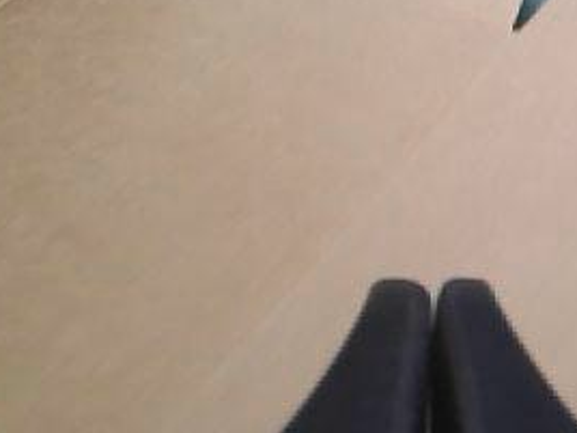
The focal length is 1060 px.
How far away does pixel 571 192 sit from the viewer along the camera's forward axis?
0.351 metres

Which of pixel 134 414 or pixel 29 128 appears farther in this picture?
pixel 29 128

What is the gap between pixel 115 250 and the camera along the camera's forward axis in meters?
0.347

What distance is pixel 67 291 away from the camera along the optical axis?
1.107ft

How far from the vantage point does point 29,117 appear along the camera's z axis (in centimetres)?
38.7

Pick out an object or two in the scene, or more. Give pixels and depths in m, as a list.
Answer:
- flat lid (162, 169): 0.369 m

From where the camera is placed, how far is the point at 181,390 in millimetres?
314

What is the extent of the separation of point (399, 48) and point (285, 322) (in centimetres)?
13.0

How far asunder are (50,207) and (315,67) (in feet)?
0.353

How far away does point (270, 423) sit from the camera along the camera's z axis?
0.998 ft

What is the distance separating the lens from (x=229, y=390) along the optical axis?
1.024 ft

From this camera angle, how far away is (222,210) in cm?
35.5

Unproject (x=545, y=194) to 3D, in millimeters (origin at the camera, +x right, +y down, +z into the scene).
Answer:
(86, -7, 350)

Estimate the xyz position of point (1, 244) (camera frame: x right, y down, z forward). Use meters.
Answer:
(-0.088, 0.008, 0.350)

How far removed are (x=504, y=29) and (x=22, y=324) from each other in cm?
20.8

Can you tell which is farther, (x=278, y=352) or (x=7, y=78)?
(x=7, y=78)
